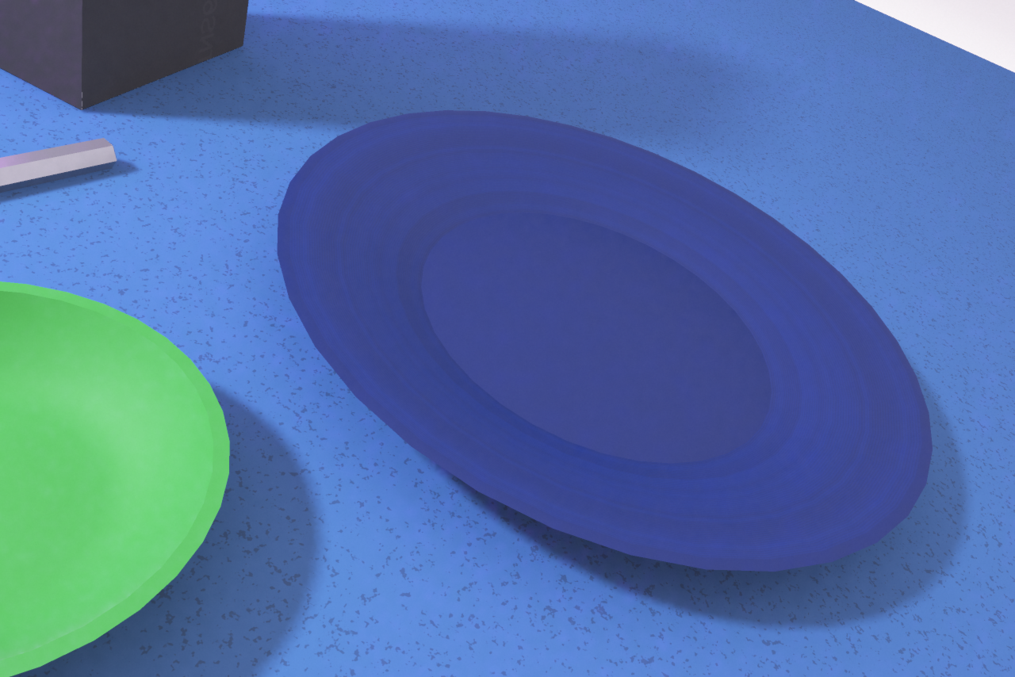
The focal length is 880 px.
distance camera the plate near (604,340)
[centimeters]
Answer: About 25.9 cm
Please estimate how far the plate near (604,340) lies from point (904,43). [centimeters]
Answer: About 55.5 cm
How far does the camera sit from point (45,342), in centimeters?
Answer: About 18.5 cm
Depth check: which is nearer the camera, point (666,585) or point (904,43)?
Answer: Point (666,585)
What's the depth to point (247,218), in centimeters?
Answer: About 25.7 cm
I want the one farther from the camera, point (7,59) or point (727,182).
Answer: Point (727,182)
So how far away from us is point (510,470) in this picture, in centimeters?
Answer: About 19.3 cm
